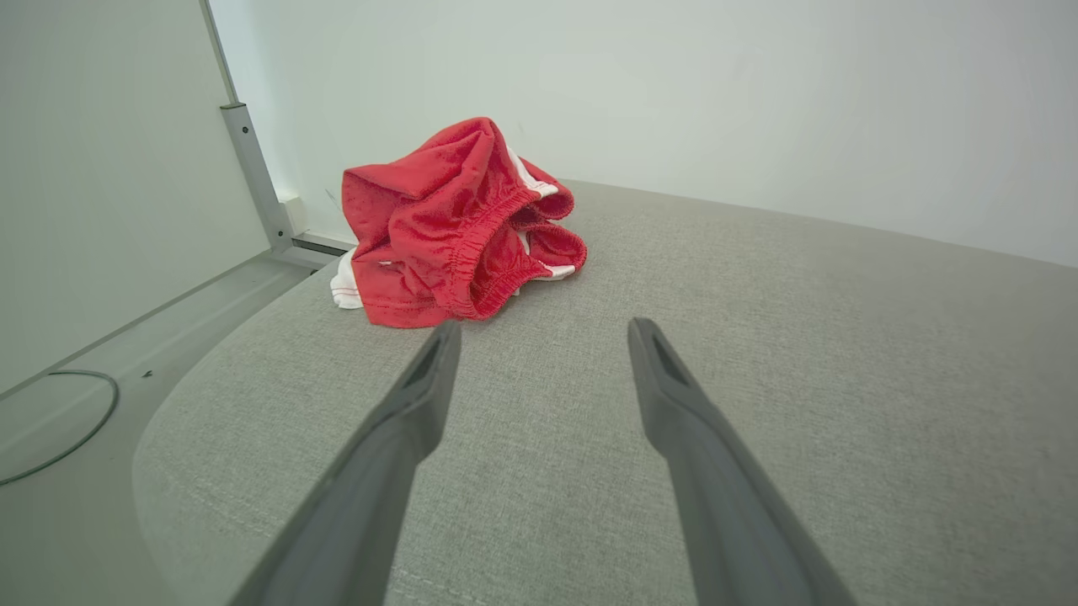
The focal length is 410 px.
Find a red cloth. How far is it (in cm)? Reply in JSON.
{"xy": [440, 204], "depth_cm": 24.5}
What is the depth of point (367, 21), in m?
0.669
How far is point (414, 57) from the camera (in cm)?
67.6
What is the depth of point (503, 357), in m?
0.257
